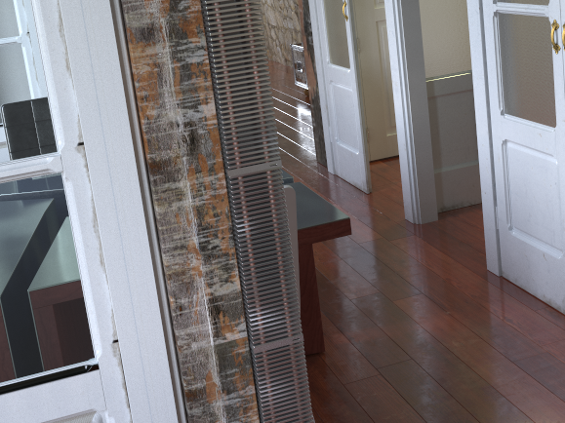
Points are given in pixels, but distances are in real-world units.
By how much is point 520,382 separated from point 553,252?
62 cm

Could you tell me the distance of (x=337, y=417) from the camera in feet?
9.51

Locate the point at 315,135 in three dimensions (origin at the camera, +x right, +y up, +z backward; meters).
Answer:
(0.22, 0.51, -5.82)

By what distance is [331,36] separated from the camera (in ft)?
16.8

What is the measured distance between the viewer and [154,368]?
187 cm

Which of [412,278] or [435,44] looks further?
[435,44]

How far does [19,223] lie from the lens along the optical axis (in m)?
1.73

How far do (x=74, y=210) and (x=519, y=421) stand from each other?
1.66m

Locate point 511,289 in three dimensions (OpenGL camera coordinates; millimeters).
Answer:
(949, -321, -3635)

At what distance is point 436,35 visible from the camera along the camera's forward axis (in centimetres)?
437

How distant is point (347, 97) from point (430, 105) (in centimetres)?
73

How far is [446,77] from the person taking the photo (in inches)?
175

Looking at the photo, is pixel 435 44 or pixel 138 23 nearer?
pixel 138 23

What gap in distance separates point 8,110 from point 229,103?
43 cm

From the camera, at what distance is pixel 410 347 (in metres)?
3.28

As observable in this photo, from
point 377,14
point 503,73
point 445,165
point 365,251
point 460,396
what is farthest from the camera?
point 377,14

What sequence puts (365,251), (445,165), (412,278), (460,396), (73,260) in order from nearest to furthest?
(73,260) < (460,396) < (412,278) < (365,251) < (445,165)

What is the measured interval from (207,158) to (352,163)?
3.49 m

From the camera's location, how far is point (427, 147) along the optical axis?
14.4 ft

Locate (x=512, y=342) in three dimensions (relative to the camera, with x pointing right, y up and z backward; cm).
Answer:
(84, -47, -322)

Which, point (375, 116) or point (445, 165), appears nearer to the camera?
point (445, 165)

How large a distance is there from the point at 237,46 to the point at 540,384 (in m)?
1.79

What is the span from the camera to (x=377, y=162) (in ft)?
18.7
